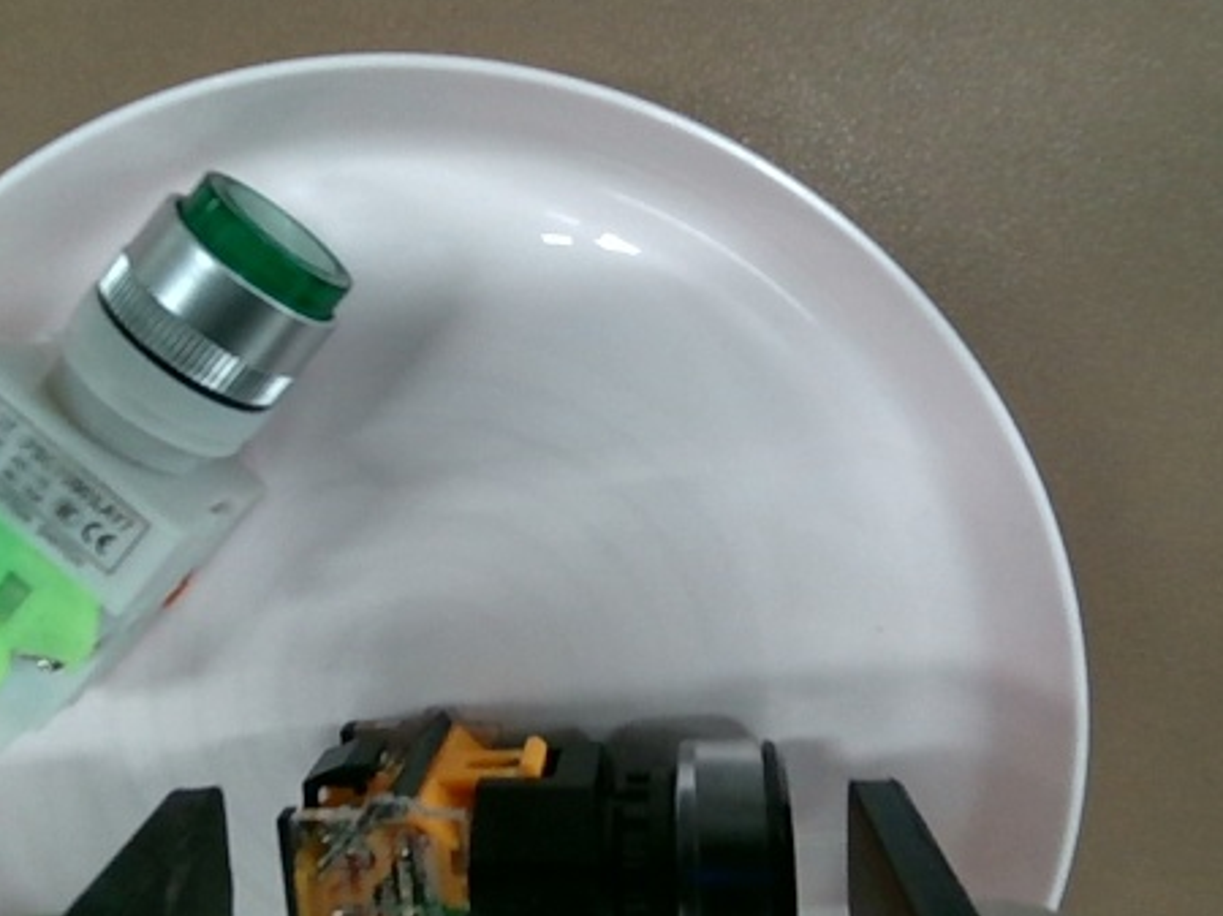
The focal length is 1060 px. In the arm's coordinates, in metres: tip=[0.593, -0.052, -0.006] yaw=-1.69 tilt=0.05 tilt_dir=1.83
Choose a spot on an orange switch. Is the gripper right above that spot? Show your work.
Orange switch: at (520, 876)
Where the gripper would land: (537, 802)
Error right in the picture ≈ 0.000 m
Error up in the picture ≈ 0.005 m (measured parallel to the ground, though from here the point appears below the landing spot)
Picture right, in the arm's axes = (cos(yaw), sin(yaw)) = (cos(-1.69), sin(-1.69)) = (-0.119, -0.993)
Picture up, in the arm's axes = (-sin(yaw), cos(yaw)) = (0.993, -0.119)
Move = error right × picture right + error up × picture up = 0.000 × (-0.119, -0.993) + 0.005 × (0.993, -0.119) = (0.005, -0.001) m
Goal = tip + move = (0.593, -0.052) + (0.005, -0.001) = (0.598, -0.053) m
Length of the move = √(0.005² + (-0.001)²) = 0.005 m
Lined up (within 0.02 m)? 0.005 < 0.02, so yes
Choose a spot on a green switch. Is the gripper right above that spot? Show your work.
Green switch: at (69, 471)
Where the gripper would land: (537, 802)
Error right in the picture ≈ -0.053 m
Error up in the picture ≈ 0.059 m
Picture right, in the arm's axes = (cos(yaw), sin(yaw)) = (cos(-1.69), sin(-1.69)) = (-0.119, -0.993)
Picture up, in the arm's axes = (-sin(yaw), cos(yaw)) = (0.993, -0.119)
Move = error right × picture right + error up × picture up = -0.053 × (-0.119, -0.993) + 0.059 × (0.993, -0.119) = (0.065, 0.046) m
Goal = tip + move = (0.593, -0.052) + (0.065, 0.046) = (0.658, -0.006) m
Length of the move = √(0.065² + 0.046²) = 0.080 m
Lined up (within 0.02 m)? 0.080 ≥ 0.02, so no
